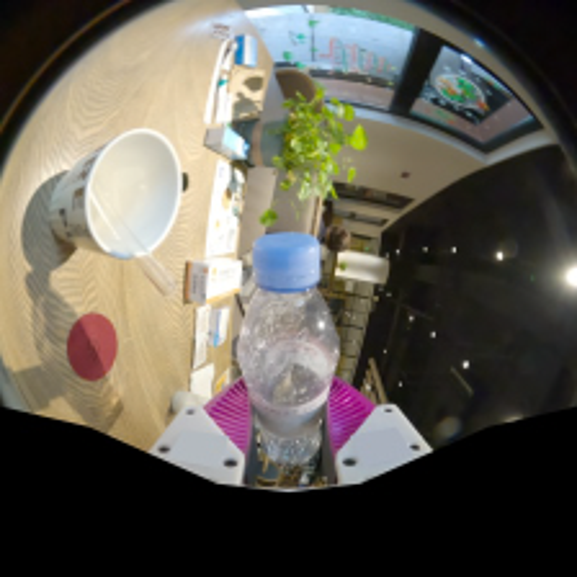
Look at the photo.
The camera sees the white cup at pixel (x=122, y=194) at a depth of 13.2 centimeters.
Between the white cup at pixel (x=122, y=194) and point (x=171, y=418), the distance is 44.5 centimeters.
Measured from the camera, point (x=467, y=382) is 181.1 centimeters away.
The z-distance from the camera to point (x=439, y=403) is 229.4 centimeters.
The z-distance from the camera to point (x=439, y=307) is 284.4 centimeters.
